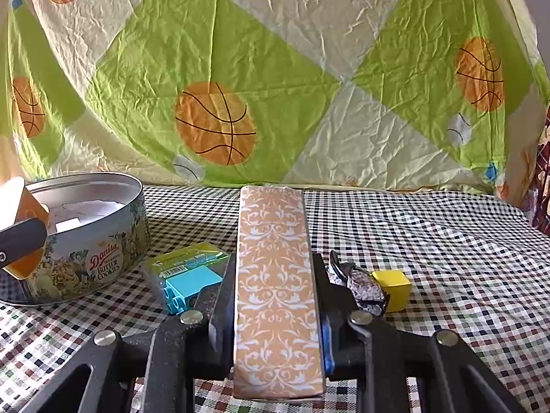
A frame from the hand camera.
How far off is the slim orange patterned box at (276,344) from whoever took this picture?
2.8in
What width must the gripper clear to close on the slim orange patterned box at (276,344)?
1.0in
